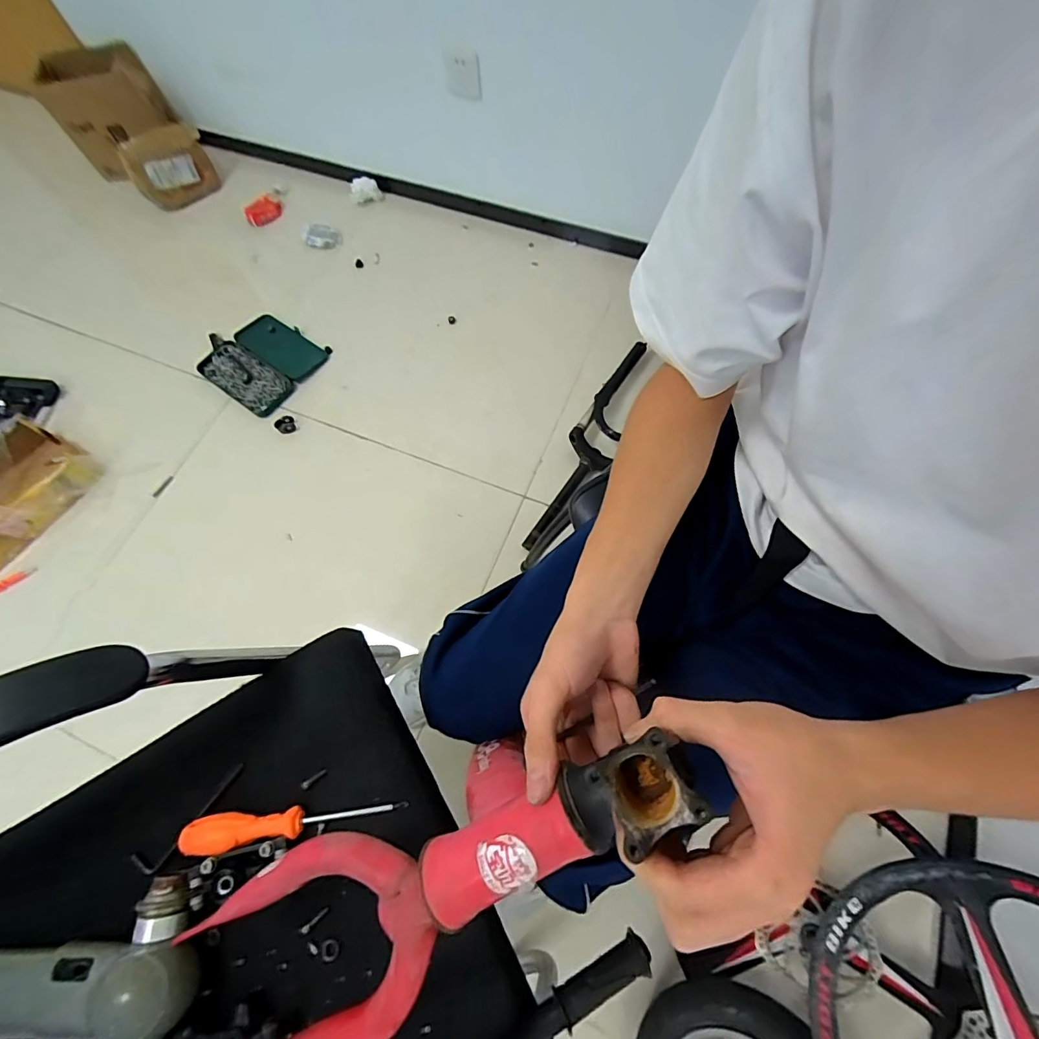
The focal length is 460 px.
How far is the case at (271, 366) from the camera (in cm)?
120.3
